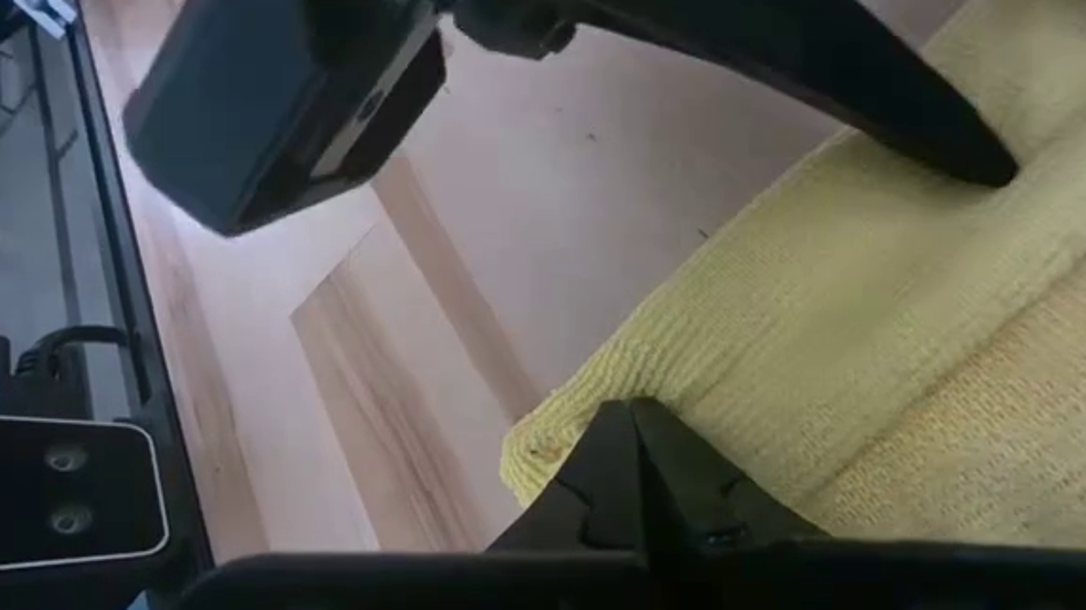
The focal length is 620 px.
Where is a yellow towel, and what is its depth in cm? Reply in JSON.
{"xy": [868, 271], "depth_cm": 10.0}
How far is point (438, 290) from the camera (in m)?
0.144
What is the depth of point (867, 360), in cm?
9.7
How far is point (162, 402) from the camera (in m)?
0.181
